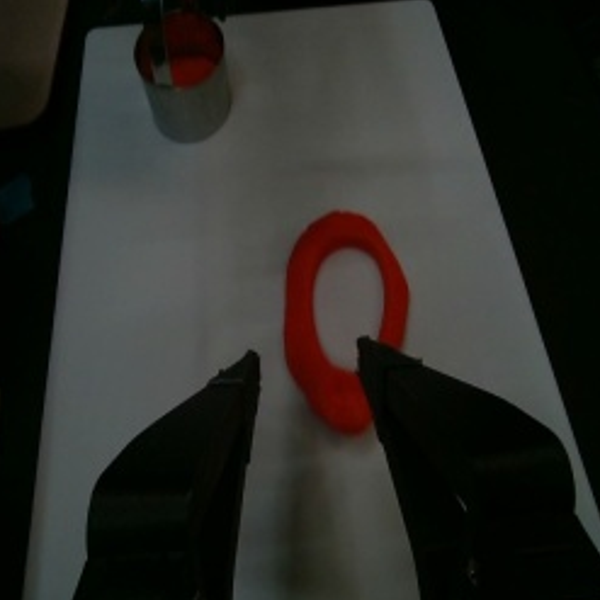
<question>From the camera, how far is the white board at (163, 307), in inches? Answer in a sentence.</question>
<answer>The camera sees the white board at (163, 307) at a depth of 7.9 in.</answer>
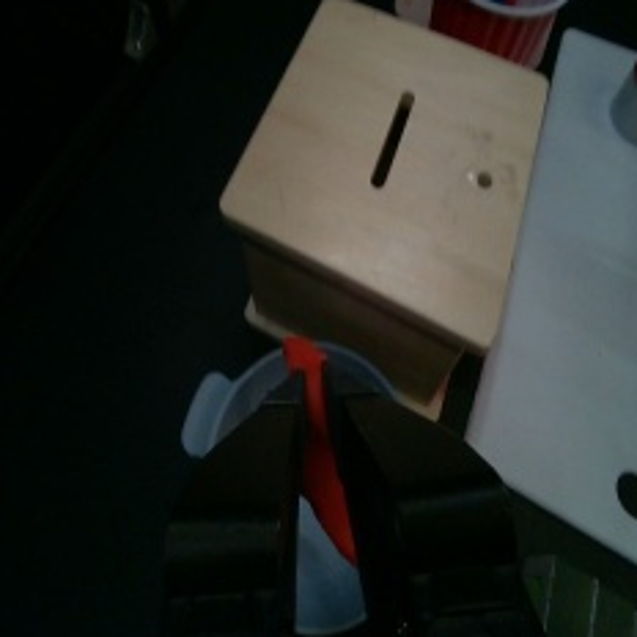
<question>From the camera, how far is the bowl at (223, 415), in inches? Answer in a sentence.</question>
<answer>The camera sees the bowl at (223, 415) at a depth of 10.3 in.</answer>
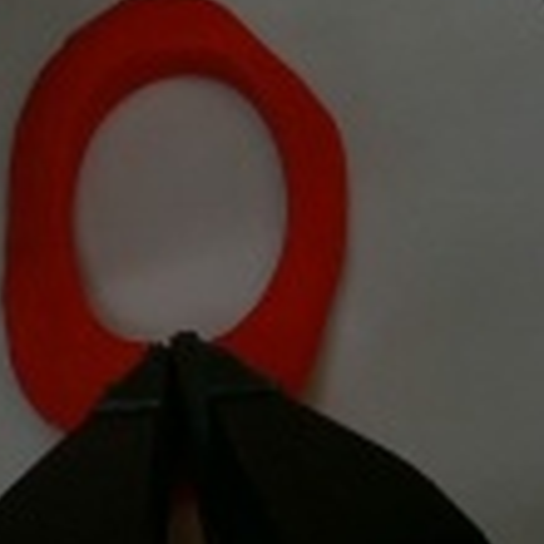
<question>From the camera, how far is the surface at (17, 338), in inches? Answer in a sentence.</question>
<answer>The camera sees the surface at (17, 338) at a depth of 5.6 in.</answer>
